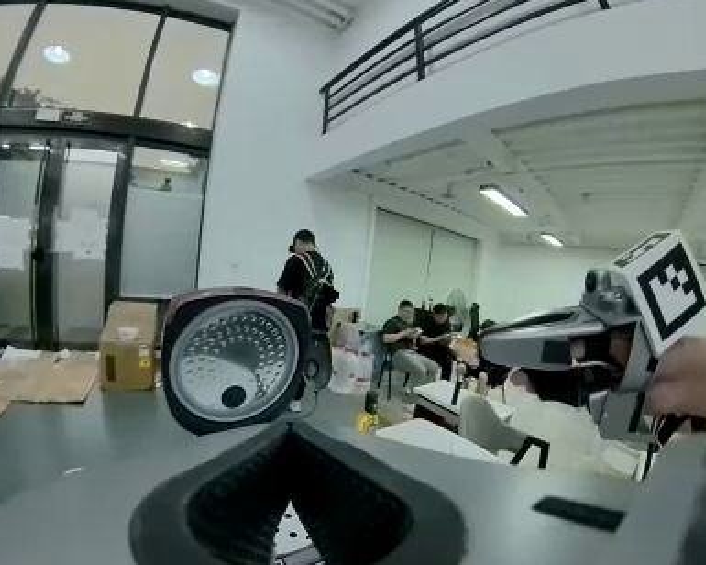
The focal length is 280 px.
[request] Is the point at (116, 85) at a shallower depth than the lid seen at (237, 356)? Return JSON.
[reply] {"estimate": false}
[request] In this image, is the point at (253, 131) over 6 m away from the camera? Return JSON.
[reply] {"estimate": false}
[request] What's the camera's distance to the point at (162, 221) in metres? Return JSON.
[reply] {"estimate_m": 2.54}
[request] which is deeper the point at (431, 114) or the point at (275, 123)
Return JSON.
[reply] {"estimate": "point at (275, 123)"}
[request] Between the lid seen at (237, 356) and the point at (116, 85), what's the distance in metres? Return JSON.
[reply] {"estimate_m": 3.65}
[request] I need to know: is the point at (266, 274) over 5.4 m from the camera? Return JSON.
[reply] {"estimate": false}
